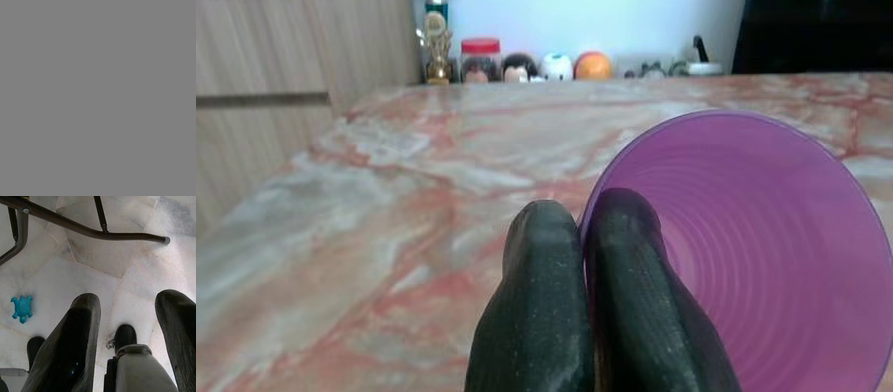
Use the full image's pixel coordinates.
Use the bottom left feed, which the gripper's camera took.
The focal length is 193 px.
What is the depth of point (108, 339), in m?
0.641
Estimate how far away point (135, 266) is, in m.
0.663
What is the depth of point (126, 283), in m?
0.658
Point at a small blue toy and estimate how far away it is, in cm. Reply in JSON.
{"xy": [22, 308], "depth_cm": 64.7}
